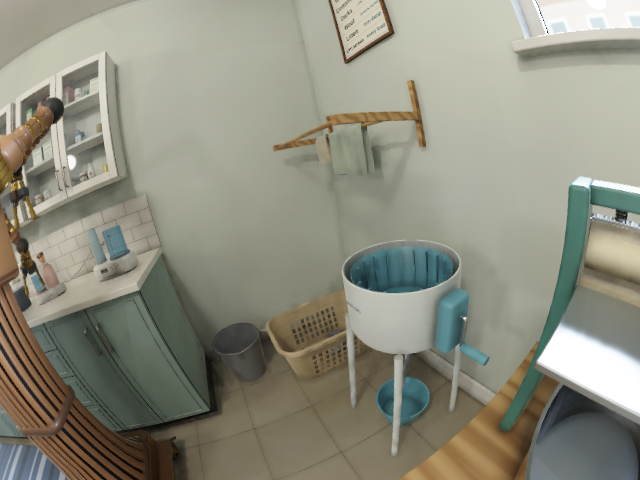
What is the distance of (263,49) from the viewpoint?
1.176 m

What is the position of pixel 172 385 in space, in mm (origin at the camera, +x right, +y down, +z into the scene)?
(-642, 634, 843)

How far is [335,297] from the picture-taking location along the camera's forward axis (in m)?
1.528

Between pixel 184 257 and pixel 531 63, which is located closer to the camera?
pixel 531 63

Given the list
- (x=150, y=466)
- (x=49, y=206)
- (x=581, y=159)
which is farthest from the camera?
(x=49, y=206)

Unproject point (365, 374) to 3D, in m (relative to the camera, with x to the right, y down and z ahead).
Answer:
(0.237, 0.700, 1.175)

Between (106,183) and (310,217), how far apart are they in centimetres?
119.8

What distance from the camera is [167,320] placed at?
0.946 m

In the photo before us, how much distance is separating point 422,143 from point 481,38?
430 millimetres

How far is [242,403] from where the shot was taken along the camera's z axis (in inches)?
42.95

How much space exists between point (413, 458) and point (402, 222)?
100.5 centimetres

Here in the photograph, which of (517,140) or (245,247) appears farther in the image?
(245,247)

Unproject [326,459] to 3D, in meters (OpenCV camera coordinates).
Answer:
(0.026, 0.885, 0.750)

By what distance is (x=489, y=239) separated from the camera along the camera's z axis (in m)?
0.685

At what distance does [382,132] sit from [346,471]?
1.397m

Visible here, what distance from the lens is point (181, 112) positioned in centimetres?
109.0

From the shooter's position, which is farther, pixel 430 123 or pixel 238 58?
pixel 238 58

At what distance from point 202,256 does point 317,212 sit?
0.735 m

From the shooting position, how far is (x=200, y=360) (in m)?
1.210

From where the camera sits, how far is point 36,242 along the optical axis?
2.639ft

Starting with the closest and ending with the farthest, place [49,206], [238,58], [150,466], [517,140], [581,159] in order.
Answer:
[581,159] → [517,140] → [150,466] → [49,206] → [238,58]

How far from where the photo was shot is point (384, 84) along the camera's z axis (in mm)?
868

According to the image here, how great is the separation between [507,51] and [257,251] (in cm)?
146.3
